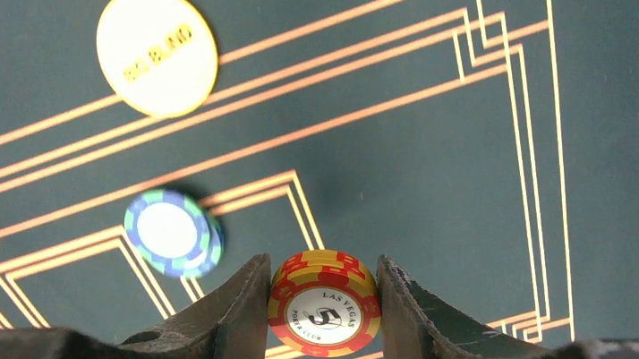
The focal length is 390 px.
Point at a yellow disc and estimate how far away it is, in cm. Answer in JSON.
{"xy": [156, 44], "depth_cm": 15.4}
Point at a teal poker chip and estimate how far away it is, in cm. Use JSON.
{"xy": [166, 223], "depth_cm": 18.1}
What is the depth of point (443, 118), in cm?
17.4
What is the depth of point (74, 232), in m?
0.192
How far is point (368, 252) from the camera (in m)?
0.202
